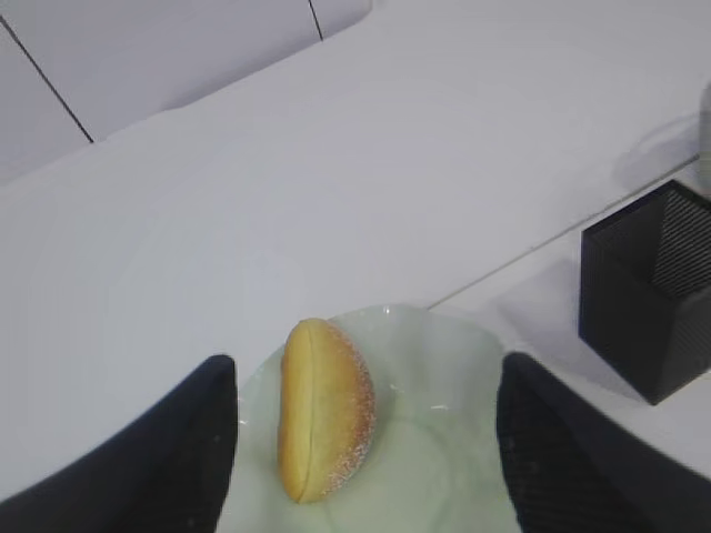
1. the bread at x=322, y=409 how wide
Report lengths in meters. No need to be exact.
Close to 0.06 meters.
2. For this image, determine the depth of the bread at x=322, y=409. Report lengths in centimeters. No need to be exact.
About 35 centimeters.
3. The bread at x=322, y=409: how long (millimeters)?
About 111 millimeters.
